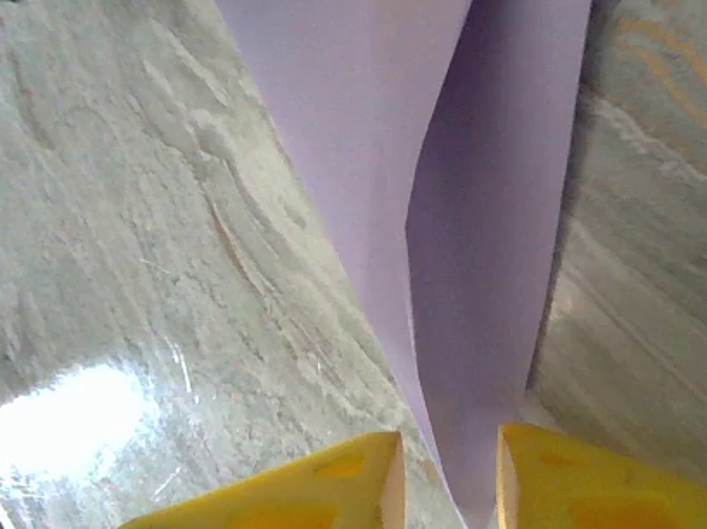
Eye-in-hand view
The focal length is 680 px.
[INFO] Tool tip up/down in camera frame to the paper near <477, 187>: up
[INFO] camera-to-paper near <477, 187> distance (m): 0.100
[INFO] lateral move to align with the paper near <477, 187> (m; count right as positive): +0.004
